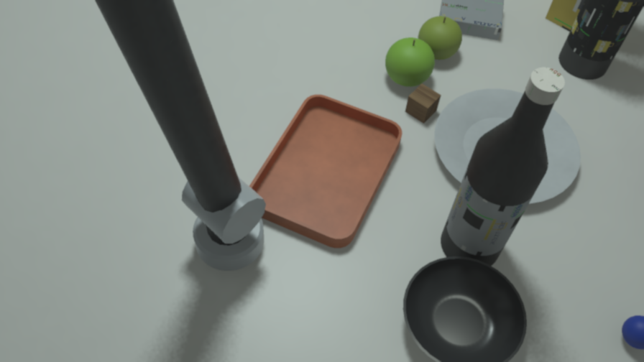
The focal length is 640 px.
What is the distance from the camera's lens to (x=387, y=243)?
2.672 feet

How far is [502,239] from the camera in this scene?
2.426 feet

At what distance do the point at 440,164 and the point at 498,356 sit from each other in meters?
0.28

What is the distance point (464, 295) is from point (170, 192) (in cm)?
39.7

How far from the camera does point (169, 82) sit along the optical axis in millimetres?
500

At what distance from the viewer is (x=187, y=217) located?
32.46 inches

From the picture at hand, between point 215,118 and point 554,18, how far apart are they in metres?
0.70

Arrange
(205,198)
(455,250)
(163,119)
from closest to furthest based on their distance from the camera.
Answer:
(163,119) < (205,198) < (455,250)

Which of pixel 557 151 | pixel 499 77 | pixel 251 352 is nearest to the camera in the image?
pixel 251 352

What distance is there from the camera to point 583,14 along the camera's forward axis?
3.046 ft

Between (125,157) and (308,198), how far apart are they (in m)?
0.26

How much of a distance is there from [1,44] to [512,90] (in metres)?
0.78

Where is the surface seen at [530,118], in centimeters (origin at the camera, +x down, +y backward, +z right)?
(-5.7, -59.5, 19.3)

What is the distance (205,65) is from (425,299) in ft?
1.60

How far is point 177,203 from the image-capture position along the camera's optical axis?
83.6 centimetres

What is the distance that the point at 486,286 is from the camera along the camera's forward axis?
770 mm

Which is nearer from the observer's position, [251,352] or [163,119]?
[163,119]

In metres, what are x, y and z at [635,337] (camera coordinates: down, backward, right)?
(0.177, -0.725, 0.353)

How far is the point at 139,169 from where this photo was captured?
865 mm

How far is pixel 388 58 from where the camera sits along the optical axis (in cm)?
93.7

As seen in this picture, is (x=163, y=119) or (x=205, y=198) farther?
(x=205, y=198)

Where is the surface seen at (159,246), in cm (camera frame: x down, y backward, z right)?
(8.1, -80.0, -20.3)

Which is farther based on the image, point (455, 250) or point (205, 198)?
point (455, 250)
